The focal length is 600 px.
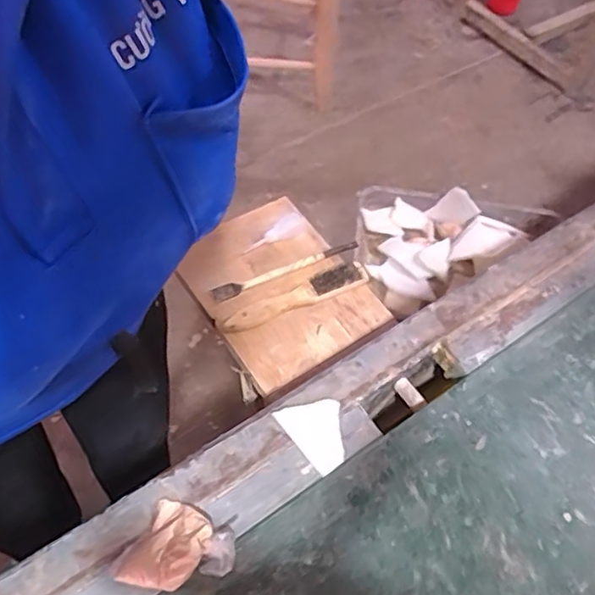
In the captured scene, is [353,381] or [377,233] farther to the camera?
[377,233]

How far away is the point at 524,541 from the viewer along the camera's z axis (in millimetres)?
504

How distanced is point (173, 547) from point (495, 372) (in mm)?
335

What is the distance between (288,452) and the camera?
0.534 m

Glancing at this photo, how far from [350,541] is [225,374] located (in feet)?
2.627

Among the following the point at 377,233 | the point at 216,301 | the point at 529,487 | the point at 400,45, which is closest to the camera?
the point at 529,487

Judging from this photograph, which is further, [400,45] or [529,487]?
[400,45]

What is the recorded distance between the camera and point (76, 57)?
0.220 m

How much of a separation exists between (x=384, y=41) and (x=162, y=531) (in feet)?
5.801

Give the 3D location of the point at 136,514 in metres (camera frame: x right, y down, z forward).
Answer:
(-0.131, 0.176, 0.491)

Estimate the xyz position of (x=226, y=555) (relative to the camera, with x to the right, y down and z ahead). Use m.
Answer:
(-0.054, 0.198, 0.463)

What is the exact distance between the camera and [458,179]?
1.694 meters

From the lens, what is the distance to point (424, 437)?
0.544 m

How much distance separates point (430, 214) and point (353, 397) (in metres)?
0.588

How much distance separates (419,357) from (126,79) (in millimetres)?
426

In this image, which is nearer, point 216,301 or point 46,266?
point 46,266

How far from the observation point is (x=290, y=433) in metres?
0.536

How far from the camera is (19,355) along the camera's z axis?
25.7cm

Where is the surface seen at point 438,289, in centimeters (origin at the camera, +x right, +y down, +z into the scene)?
(23.7, -1.3, 101.2)

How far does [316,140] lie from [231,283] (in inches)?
41.67

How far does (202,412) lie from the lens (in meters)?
1.228

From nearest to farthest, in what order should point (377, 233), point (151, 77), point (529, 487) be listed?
point (151, 77)
point (529, 487)
point (377, 233)

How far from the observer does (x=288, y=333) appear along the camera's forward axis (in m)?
0.725
